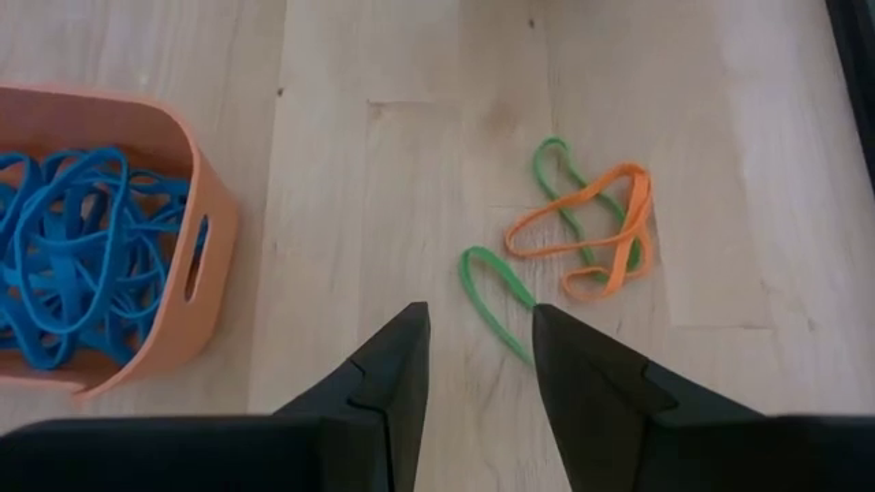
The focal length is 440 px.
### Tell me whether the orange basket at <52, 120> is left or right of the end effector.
Left, I think.

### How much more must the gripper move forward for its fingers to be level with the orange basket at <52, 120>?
Estimated 8.1 cm.

